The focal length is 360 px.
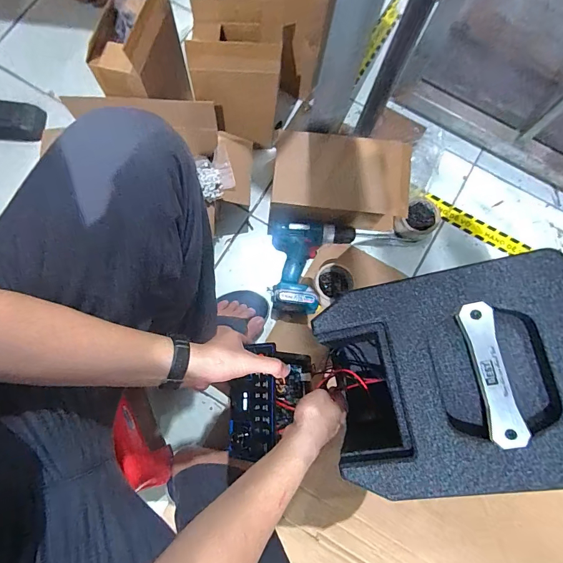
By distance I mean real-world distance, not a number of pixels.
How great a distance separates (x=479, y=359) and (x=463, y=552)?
1.786 ft

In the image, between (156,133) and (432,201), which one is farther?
(432,201)

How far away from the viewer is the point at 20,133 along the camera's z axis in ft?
2.797

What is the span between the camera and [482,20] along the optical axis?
3.308 ft

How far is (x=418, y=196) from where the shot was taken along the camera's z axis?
0.874 metres

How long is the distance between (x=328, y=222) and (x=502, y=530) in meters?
0.724

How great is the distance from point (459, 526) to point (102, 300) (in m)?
0.787

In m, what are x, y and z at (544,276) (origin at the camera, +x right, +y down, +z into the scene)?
(0.285, -0.003, 0.414)

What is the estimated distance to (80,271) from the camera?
344 millimetres

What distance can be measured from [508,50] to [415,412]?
96.2 centimetres

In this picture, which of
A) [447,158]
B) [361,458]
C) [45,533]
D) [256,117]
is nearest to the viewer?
[45,533]

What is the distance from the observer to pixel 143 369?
14.64 inches

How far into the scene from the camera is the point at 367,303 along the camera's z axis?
0.452 m

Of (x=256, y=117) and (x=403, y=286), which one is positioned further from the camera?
(x=256, y=117)

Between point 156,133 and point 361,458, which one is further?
point 361,458

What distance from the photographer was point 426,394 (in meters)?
0.423

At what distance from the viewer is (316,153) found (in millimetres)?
801

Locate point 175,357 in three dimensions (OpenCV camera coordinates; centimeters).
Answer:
(-12.0, 8.7, 39.5)

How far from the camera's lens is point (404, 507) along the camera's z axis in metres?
0.729

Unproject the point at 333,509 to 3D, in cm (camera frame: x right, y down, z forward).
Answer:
(10.3, 45.8, 70.5)

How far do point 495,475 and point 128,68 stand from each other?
0.820 meters

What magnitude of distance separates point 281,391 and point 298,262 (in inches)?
12.58

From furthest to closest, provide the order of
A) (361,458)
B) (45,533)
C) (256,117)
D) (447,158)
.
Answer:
(447,158) → (256,117) → (361,458) → (45,533)
